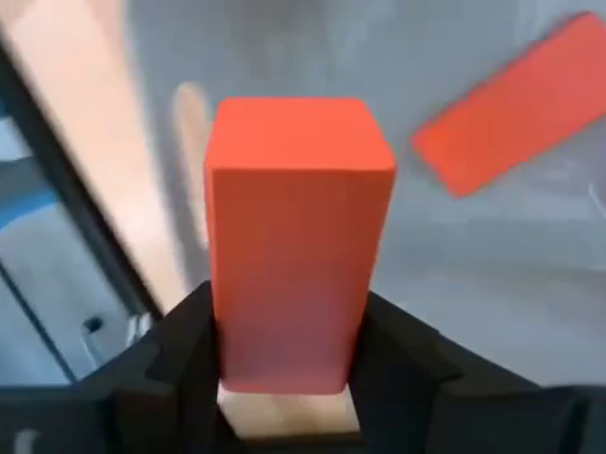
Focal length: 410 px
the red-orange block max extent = 7 cm.
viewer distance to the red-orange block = 7 cm.
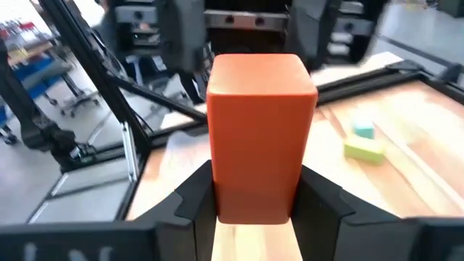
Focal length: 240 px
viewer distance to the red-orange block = 7 cm.
